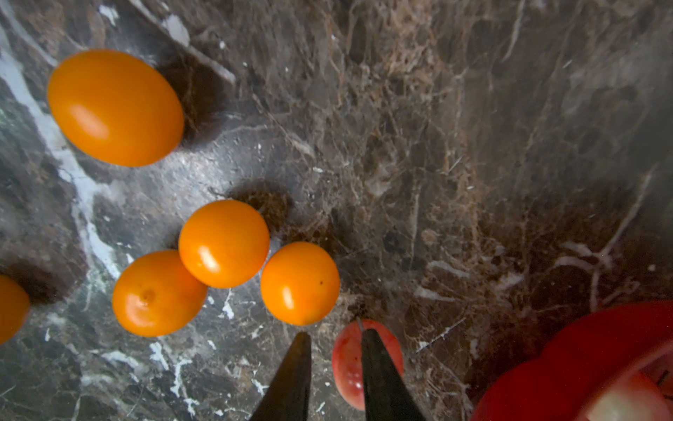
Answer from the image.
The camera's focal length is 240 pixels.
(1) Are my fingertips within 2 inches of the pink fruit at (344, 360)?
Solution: Yes
